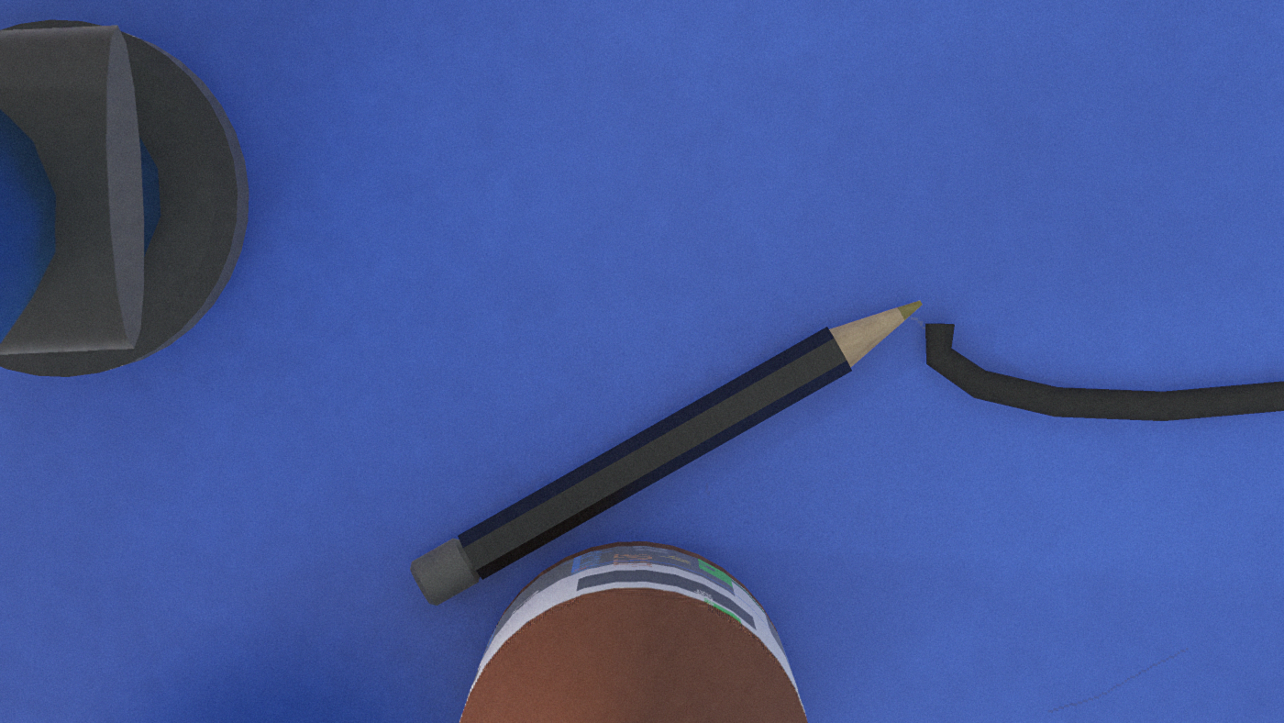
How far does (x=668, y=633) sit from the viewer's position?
0.816 meters

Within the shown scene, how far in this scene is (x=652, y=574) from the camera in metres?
0.878

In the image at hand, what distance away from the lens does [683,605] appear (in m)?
0.826

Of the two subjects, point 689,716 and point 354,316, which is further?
point 354,316

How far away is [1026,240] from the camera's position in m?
0.966

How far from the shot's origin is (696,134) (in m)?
0.965

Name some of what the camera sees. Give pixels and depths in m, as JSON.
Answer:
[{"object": "pencil", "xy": [650, 455], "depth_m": 0.958}]

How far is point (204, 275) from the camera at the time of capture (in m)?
0.932

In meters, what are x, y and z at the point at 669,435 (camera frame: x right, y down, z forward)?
(0.005, 0.015, 0.957)

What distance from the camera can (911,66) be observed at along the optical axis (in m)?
0.965

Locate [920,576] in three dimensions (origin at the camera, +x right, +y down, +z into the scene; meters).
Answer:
(0.056, 0.043, 0.968)

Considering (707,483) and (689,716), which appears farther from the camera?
(707,483)

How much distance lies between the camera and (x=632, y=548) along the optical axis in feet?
3.106

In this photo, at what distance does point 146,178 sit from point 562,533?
0.117 m

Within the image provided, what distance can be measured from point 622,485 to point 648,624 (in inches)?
5.55

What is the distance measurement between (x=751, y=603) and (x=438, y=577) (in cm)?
6.8

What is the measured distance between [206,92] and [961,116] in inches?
5.94

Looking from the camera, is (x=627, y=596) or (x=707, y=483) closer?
(x=627, y=596)
